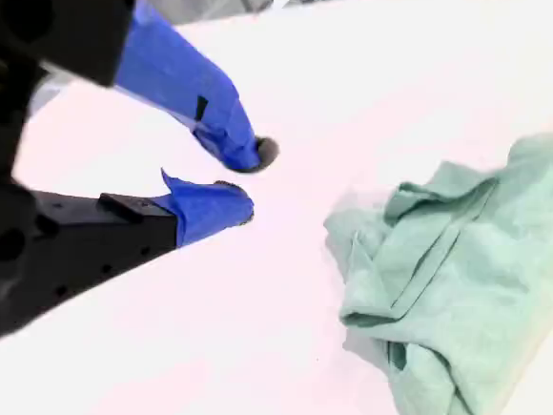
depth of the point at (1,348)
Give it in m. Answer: Close to 0.411 m.
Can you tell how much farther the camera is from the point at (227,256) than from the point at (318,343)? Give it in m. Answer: About 0.086 m further away.
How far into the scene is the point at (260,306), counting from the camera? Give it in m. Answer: It's roughly 0.280 m from the lens.
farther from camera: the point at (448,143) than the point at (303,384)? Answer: yes
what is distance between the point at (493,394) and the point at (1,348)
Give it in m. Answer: roughly 0.428 m
